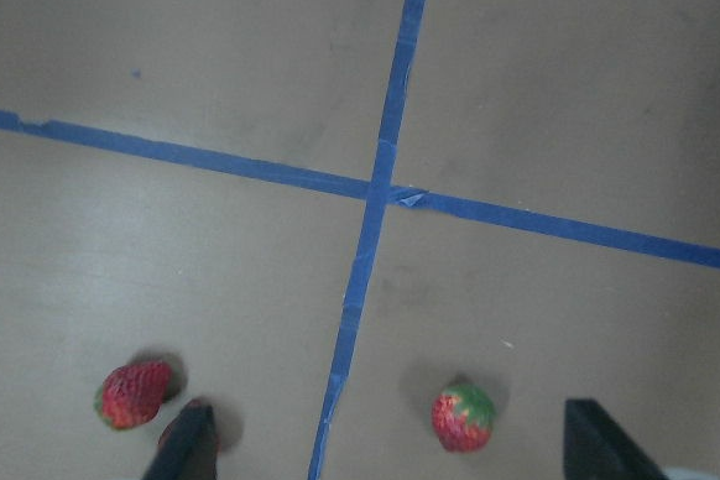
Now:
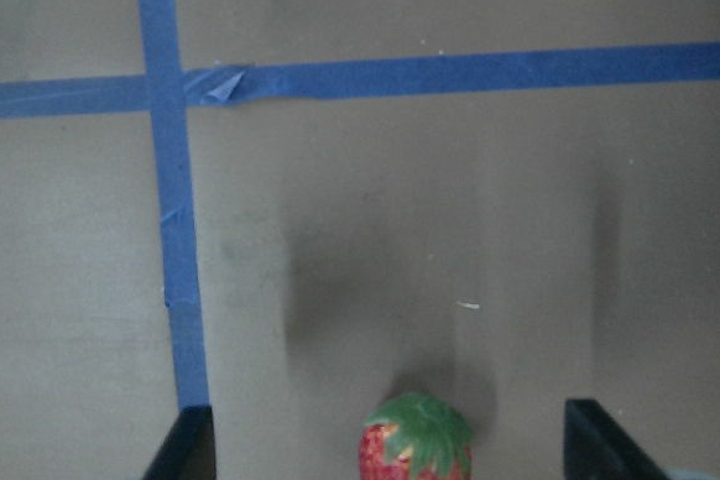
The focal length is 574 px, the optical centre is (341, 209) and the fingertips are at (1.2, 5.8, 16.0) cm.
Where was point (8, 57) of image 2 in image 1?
[299, 154]
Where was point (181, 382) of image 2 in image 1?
[338, 349]
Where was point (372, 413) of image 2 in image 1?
[446, 389]
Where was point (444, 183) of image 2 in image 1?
[512, 277]
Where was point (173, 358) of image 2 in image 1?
[338, 335]
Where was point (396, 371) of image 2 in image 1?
[459, 370]
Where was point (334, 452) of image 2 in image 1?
[412, 408]
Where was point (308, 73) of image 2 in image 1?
[456, 202]
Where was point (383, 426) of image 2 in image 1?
[453, 397]
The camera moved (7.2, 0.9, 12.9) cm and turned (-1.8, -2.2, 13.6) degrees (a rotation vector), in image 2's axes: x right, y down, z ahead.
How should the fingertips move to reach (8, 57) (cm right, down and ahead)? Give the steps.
In image 1: (299, 154)
Lens distortion: small
Corrected for the turn = (299, 154) rotated by (1.8, 2.2, -13.6) degrees = (307, 145)
Shift in x = 307 - 8 = 299 px
Pixels from centre = 307 - 341 = -34 px
Depth = (focal length * move right - pixels from centre * move ahead) / shift = (574 * 7.2 - (-34) * 12.9) / 299 = (4132.8 - (-438.6)) / 299 = 4571.4 / 299 = 15.3 cm
Right of the camera = (x - centre x) * depth / focal length = (8 - 341) * 15.3 / 574 = -8.9 cm
Down from the camera = (y - centre y) * depth / focal length = (57 - 209) * 15.3 / 574 = -4.1 cm
Offset = (right, down, depth) - fingertips = (-8.9, -4.1, 15.3) - (1.2, 5.8, 16.0) = (-10.1, -9.9, -0.7) cm
Would closing now pinch that exact spot? no
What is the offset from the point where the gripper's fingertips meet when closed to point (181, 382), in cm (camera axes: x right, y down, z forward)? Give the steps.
In image 1: (338, 349)
Lens distortion: small
Corrected for the turn = (338, 349) rotated by (1.8, 2.2, -13.6) degrees = (391, 325)
Shift in x = 391 - 181 = 210 px
Pixels from centre = 391 - 341 = 50 px
Depth = (focal length * move right - pixels from centre * move ahead) / shift = (574 * 7.2 - 50 * 12.9) / 210 = (4132.8 - 645) / 210 = 3487.8 / 210 = 16.6 cm
Right of the camera = (x - centre x) * depth / focal length = (181 - 341) * 16.6 / 574 = -4.6 cm
Down from the camera = (y - centre y) * depth / focal length = (382 - 209) * 16.6 / 574 = 5.0 cm
Offset = (right, down, depth) - fingertips = (-4.6, 5.0, 16.6) - (1.2, 5.8, 16.0) = (-5.8, -0.8, 0.6) cm
Would closing now pinch that exact spot? no
